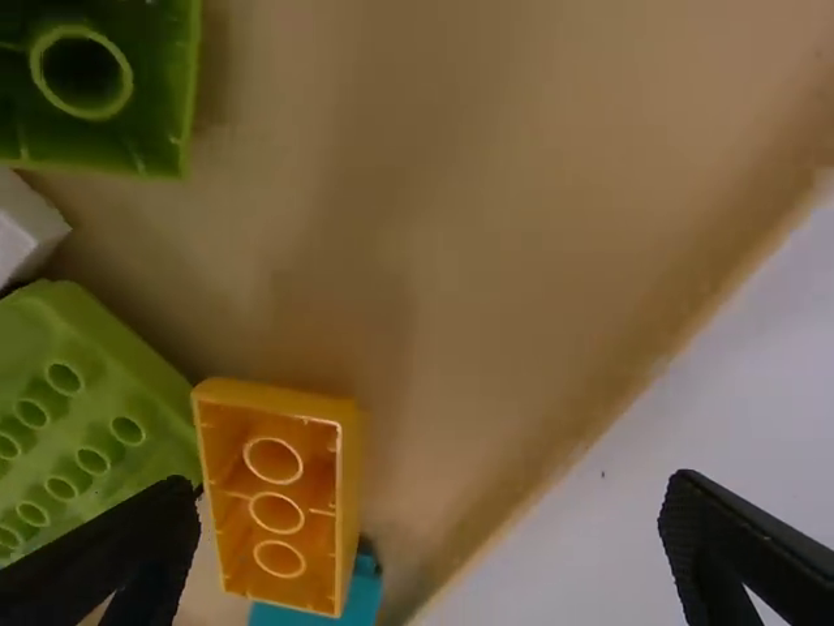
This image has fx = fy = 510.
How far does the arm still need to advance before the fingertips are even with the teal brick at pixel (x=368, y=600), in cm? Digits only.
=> 2.0
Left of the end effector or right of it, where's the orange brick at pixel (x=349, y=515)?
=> left
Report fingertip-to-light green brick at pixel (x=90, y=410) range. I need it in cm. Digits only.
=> 7.9
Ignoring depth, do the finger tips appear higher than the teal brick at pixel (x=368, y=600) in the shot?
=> yes
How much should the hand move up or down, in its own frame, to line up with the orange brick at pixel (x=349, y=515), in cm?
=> 2.2 down
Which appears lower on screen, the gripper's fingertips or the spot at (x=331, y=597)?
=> the spot at (x=331, y=597)
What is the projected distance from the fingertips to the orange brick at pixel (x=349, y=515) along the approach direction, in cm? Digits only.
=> 1.7
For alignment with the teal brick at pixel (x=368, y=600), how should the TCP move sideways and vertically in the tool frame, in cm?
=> 1.7 left; 5.8 down
